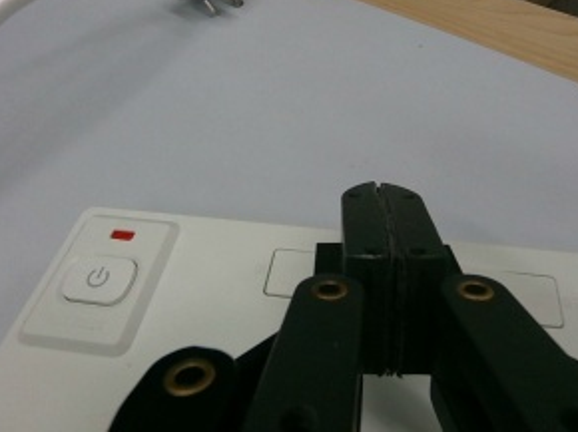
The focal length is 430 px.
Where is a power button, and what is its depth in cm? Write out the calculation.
Pixel: (98, 275)
Endpoints: (64, 281), (132, 281)
Span in the image = 132 − 64 = 68 px
Physical span ≈ 1.8 cm
Depth = focal length × physical span ÷ span in the image = 430 × 1.8 ÷ 68 = 11.4 cm
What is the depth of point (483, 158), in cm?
16.9
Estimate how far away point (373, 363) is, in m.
0.078
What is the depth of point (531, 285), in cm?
10.9
